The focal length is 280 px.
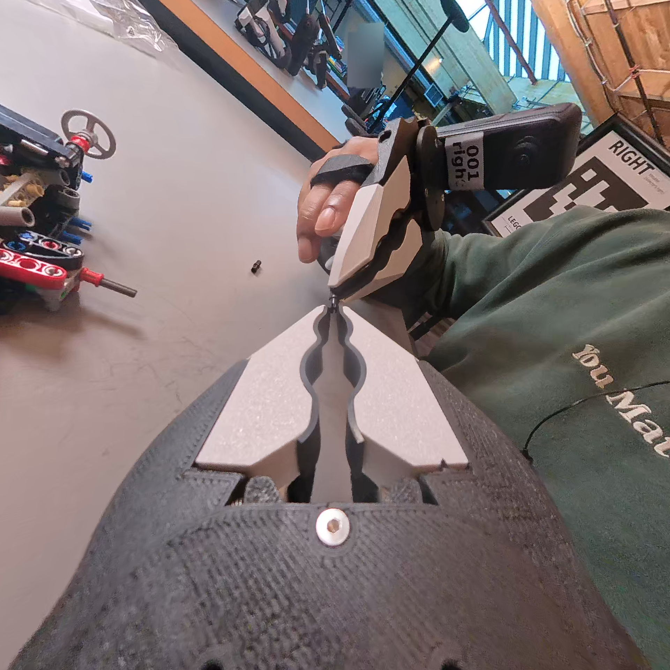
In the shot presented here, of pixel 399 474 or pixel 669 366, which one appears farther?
pixel 669 366

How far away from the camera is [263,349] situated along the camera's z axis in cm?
10.2

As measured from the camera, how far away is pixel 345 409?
227mm

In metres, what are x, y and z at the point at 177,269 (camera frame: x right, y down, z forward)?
(-0.112, -0.047, 0.200)

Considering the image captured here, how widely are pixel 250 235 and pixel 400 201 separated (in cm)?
16.8

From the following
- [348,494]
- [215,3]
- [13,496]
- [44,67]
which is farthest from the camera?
[215,3]

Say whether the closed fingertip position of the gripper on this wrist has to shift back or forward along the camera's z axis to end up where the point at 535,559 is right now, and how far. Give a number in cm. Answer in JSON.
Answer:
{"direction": "back", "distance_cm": 10.3}

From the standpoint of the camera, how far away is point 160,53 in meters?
0.41

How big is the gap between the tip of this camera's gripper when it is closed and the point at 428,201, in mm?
120

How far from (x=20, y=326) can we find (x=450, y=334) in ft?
1.17

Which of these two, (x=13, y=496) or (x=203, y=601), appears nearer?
(x=203, y=601)

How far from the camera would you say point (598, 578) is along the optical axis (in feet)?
0.52

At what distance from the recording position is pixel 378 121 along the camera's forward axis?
3478 mm

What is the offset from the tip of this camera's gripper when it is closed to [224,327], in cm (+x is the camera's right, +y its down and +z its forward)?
(-7.7, 0.9, 4.4)

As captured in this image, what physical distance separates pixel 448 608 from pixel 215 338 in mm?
178

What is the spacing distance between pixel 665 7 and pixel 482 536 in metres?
5.58

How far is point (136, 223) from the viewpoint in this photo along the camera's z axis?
0.20 m

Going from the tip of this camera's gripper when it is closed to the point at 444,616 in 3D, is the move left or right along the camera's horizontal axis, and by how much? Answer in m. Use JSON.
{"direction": "right", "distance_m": 0.016}

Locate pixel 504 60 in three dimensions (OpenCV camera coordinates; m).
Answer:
(2.819, -4.571, 4.688)

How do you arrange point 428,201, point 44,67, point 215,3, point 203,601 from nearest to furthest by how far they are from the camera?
point 203,601 < point 428,201 < point 44,67 < point 215,3

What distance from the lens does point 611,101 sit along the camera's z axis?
401.1 cm

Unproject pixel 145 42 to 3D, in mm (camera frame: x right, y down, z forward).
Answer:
(-250, -385, 371)

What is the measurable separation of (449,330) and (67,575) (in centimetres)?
36.1

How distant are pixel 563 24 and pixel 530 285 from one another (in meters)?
5.81

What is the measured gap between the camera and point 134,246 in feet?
0.62

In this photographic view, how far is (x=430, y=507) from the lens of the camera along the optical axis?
5.5 cm
